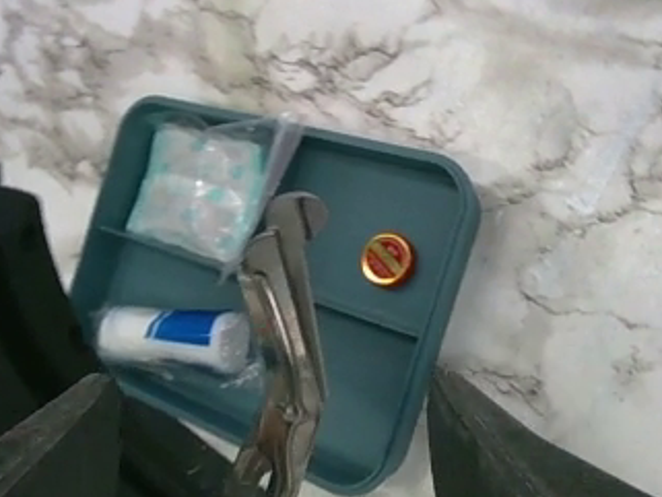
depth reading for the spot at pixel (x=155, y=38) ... 49.2 centimetres
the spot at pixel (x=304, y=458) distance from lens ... 19.6 centimetres
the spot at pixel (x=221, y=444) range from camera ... 42.2 centimetres
